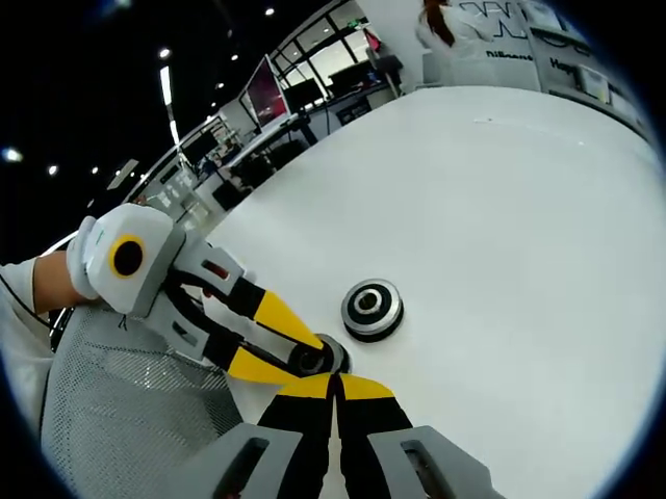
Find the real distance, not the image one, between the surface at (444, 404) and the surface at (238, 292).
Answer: Straight line: 14.6 centimeters.
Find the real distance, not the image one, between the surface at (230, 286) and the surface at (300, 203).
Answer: Straight line: 23.7 centimeters.
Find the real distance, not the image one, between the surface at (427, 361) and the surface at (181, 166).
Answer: Straight line: 560.4 centimeters.
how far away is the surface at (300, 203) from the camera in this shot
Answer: Estimated at 34.2 centimeters.
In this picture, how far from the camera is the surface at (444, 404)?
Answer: Looks like 9.8 centimeters.
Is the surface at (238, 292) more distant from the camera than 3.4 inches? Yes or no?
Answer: yes
